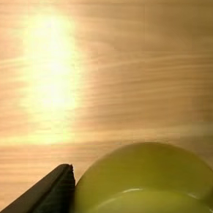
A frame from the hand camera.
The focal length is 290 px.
> From the camera, how far is pixel (182, 54)?
0.240 m
> Camera-to-pixel (176, 55) range?
0.241 m
> Give me the direct distance from pixel (211, 50) to pixel (61, 155).
0.175 m
> Pixel (160, 40) and pixel (61, 155): how much farther off is the second one?
0.057 m
> Going by depth from the camera, is pixel (4, 149) the nearer one relative to pixel (211, 50)?
No
> How far does pixel (55, 165) lie from the point of view of this shot?
0.300 m
> Say how far pixel (4, 149) is from pixel (176, 55).
0.187 m
